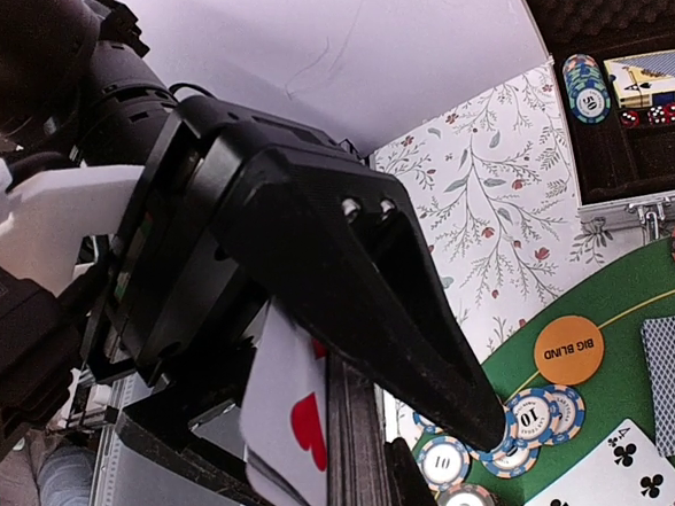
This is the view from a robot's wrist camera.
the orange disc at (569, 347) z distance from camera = 23 centimeters
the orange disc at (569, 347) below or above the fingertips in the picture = above
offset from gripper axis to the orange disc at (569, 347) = 14 centimeters right, 7 centimeters down
